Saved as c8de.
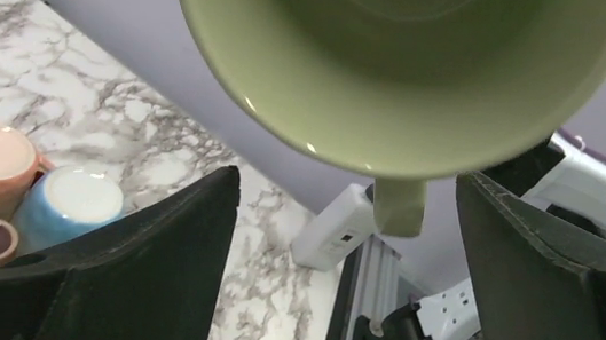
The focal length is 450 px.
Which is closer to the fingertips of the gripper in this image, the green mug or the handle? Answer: handle
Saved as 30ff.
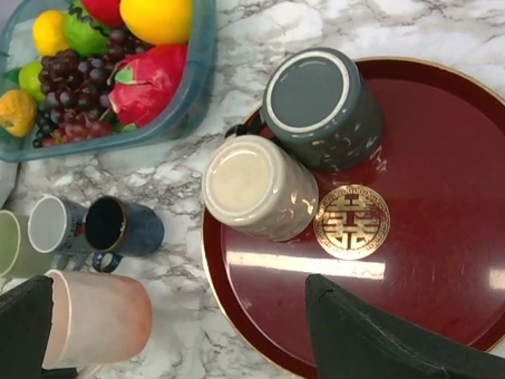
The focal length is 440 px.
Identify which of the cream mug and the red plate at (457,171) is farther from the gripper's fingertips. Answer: red plate
